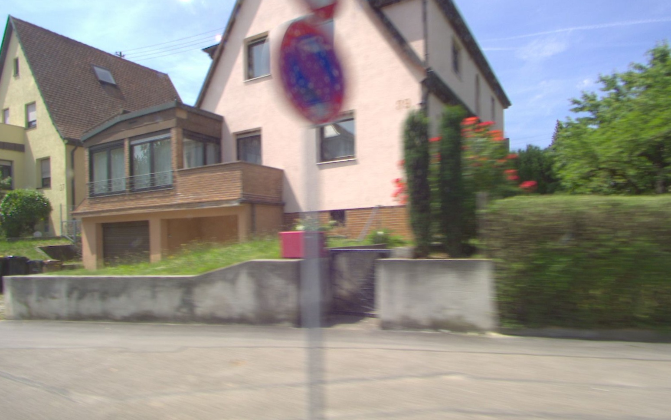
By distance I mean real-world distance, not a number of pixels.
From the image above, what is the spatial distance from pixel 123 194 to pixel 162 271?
8.45 metres

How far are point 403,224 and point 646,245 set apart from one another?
627cm

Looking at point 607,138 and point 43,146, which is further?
point 43,146

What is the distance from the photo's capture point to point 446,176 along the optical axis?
19.5 feet

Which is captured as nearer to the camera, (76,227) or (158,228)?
(158,228)

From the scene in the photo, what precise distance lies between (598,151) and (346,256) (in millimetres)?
8215

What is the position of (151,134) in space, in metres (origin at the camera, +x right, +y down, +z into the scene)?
(-5.71, -2.24, 13.33)

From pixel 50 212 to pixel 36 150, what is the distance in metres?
3.68

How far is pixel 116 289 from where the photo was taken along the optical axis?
6.49 metres

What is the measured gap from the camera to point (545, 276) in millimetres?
5286

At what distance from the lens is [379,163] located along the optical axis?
11.4 meters

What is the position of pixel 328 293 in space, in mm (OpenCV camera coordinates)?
(-115, 1255, 6580)

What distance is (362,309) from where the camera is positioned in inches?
280

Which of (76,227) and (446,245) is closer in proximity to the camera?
(446,245)

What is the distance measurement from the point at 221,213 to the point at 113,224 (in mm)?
5467

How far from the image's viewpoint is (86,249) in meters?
15.3

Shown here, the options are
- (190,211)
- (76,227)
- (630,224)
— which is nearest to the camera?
(630,224)

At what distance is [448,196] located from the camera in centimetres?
596

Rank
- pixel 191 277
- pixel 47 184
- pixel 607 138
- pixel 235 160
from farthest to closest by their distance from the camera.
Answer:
pixel 47 184 > pixel 607 138 > pixel 235 160 > pixel 191 277

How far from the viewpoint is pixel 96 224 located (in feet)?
49.3

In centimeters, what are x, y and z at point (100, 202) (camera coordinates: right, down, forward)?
(-805, -25, 1453)

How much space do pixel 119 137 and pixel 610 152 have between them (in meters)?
14.6

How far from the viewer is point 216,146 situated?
568 inches
